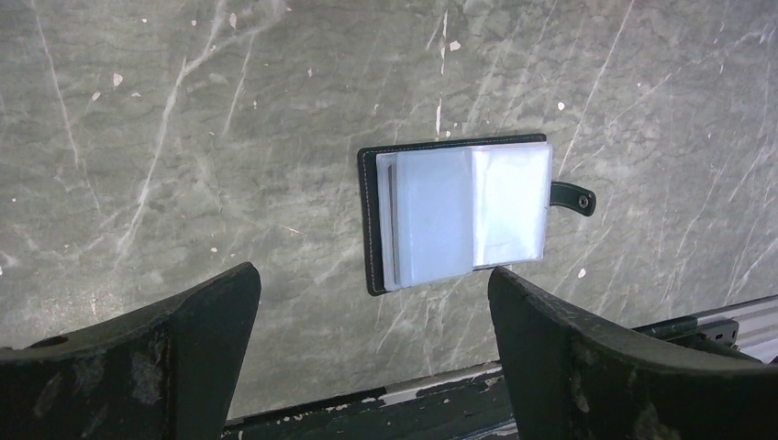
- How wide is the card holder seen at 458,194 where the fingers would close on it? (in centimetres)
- Approximately 9.8 cm
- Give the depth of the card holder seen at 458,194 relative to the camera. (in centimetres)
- Approximately 28.8 cm
